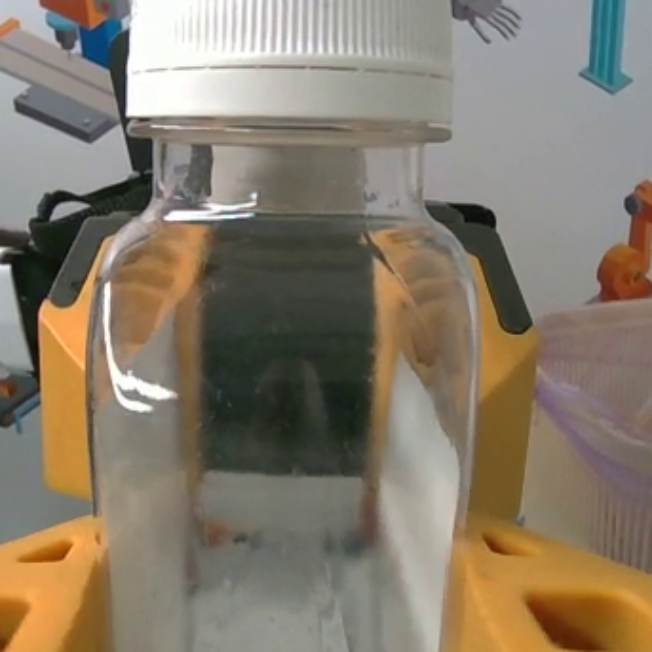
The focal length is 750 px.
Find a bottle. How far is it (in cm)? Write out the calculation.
Location: (284, 331)
Edges: (90, 343), (476, 343)
Size in the image = 476 − 90 = 386 px
True size ≈ 4.1 cm
Distance = focal length × true size / size in the image = 750 × 4.1 / 386 = 8.0 cm
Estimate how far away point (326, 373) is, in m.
0.073
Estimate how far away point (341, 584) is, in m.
0.075
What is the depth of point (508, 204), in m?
0.797
